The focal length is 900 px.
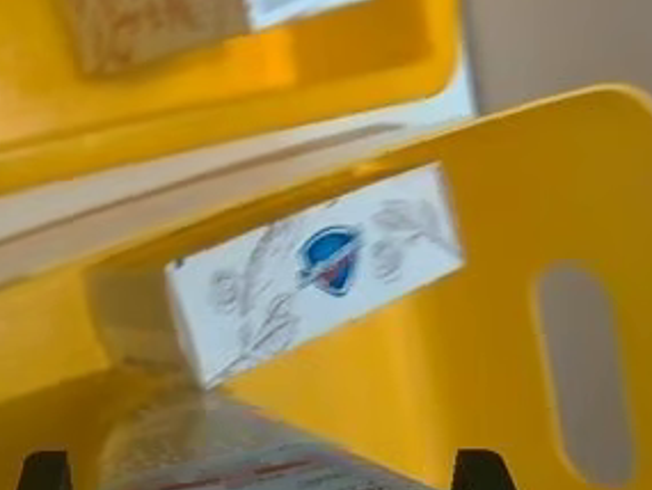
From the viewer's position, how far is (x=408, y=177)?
0.856 feet

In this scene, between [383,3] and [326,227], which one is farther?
[383,3]

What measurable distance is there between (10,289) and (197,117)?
0.279 ft

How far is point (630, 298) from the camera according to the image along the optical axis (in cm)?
28.2

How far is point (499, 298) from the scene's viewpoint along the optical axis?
0.321 m

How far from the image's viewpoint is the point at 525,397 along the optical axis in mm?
327

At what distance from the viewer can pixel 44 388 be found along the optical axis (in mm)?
269

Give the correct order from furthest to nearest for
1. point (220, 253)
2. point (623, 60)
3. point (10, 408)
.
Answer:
point (623, 60)
point (10, 408)
point (220, 253)

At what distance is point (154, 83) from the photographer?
0.285 meters

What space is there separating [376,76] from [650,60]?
112 millimetres

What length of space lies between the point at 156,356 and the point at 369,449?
0.136 meters

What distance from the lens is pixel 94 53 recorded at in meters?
0.258

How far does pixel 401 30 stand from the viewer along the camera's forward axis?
0.274 meters

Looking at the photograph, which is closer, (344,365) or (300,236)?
(300,236)

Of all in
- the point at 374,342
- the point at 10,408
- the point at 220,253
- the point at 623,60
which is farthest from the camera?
the point at 374,342

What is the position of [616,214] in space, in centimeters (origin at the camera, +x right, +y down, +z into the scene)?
(8.4, -0.9, 27.7)

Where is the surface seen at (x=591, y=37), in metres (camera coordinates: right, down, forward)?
(0.091, -0.072, 0.332)

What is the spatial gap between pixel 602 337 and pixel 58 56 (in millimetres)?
206

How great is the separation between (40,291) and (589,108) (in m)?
0.169

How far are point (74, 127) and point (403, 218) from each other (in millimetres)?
103

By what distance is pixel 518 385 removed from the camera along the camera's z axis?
32.7 cm

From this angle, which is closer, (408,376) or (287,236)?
(287,236)

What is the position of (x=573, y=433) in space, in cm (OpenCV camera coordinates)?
(9.0, 7.0, 34.1)
